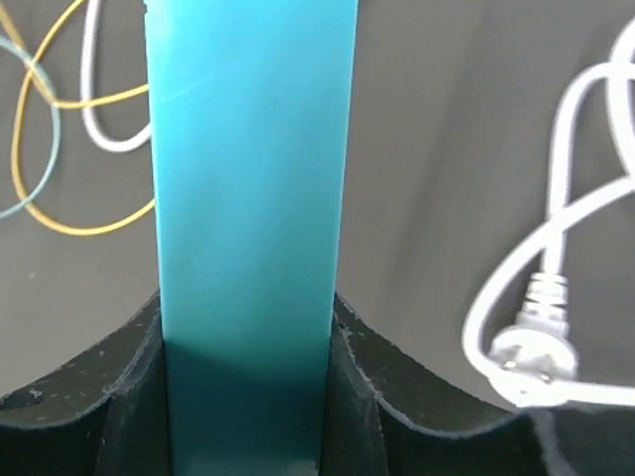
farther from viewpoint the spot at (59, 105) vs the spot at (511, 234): The spot at (59, 105)
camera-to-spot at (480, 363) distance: 25 centimeters
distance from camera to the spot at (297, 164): 9 centimeters
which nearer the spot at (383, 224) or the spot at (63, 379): The spot at (63, 379)
